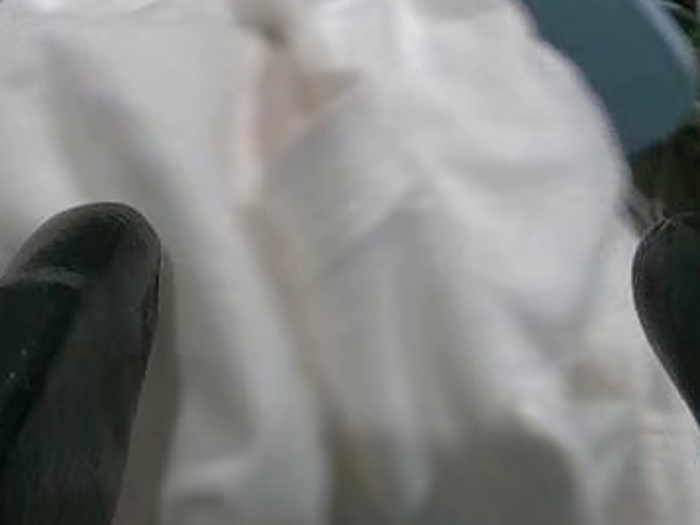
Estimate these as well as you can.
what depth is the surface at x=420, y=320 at Estimated at 0.12 m.
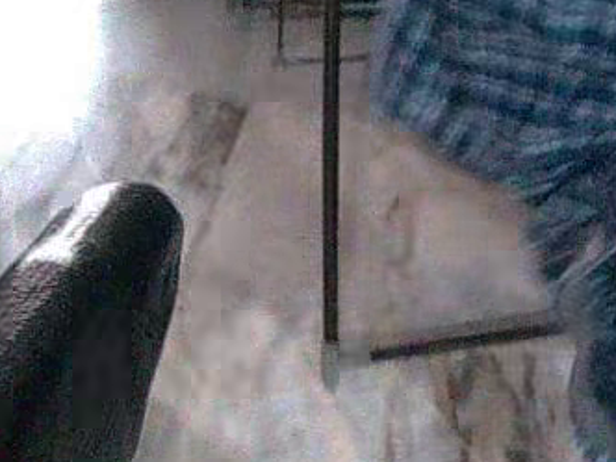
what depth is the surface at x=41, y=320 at Estimated at 0.07 m.
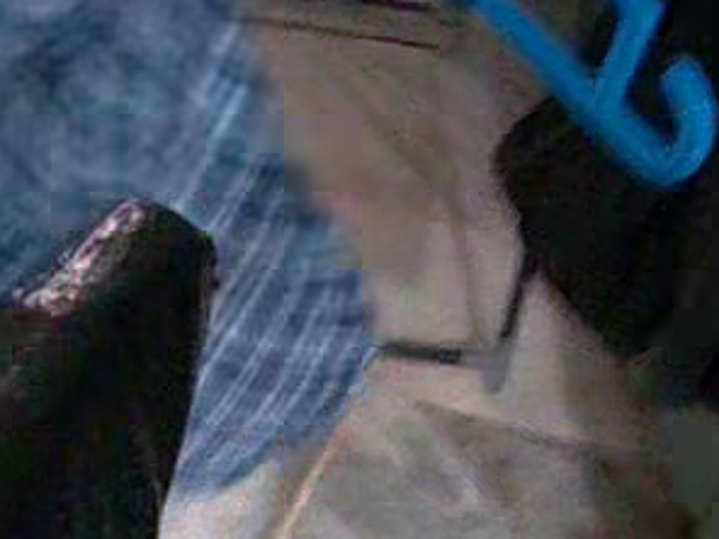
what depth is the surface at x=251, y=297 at Estimated at 0.33 m.
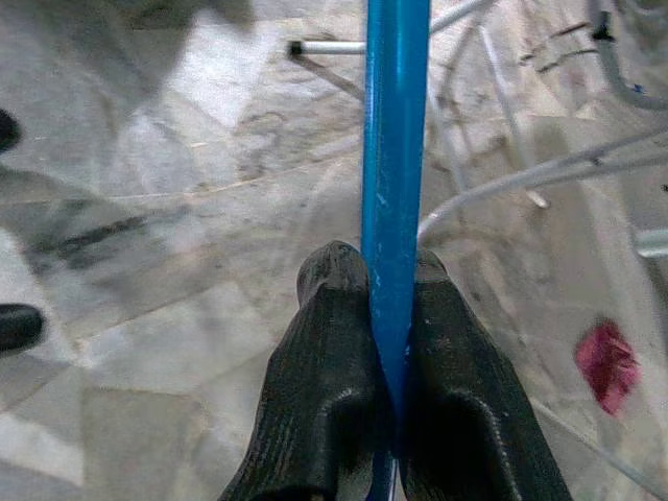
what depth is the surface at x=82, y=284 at Estimated at 0.67 m.
